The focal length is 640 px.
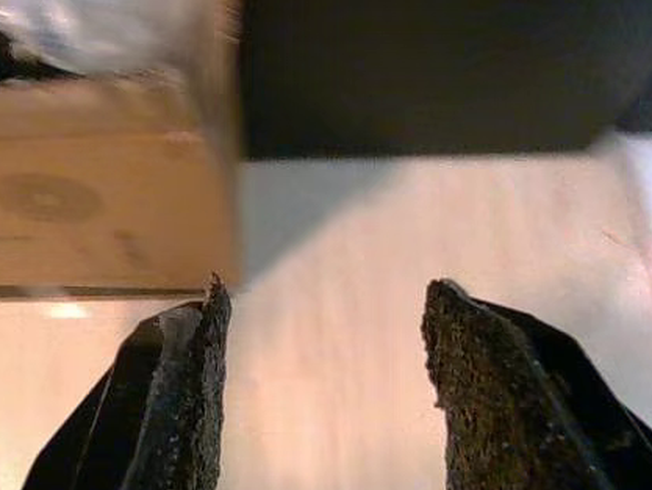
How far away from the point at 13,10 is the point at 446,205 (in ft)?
1.997

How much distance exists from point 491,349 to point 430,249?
72.0cm

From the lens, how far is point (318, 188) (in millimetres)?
813

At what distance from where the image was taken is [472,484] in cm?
8.8

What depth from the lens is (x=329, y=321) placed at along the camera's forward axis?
0.740 m

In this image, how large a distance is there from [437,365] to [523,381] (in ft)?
0.109

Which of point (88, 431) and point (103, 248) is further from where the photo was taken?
point (103, 248)

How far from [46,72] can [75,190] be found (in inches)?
5.56

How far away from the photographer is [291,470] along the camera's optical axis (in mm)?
662

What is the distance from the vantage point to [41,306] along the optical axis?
71.6 cm

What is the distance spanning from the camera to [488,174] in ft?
2.765

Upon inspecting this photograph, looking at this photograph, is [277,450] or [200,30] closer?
[200,30]

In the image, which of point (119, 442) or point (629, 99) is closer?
point (119, 442)

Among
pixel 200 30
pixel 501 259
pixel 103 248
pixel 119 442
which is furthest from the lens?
pixel 501 259

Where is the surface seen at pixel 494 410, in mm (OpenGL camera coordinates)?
(21, -21, -81)

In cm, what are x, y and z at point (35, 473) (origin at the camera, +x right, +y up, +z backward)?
(-3.2, -2.5, -6.5)

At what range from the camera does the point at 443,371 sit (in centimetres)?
10.4

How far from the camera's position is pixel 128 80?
1.160ft

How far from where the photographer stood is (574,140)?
859 millimetres

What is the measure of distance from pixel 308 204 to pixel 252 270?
11.4 cm

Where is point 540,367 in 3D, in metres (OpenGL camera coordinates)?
(0.025, -0.014, -0.077)

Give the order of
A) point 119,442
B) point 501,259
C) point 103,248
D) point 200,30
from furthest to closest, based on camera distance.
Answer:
point 501,259, point 103,248, point 200,30, point 119,442

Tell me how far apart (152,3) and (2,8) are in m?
0.088
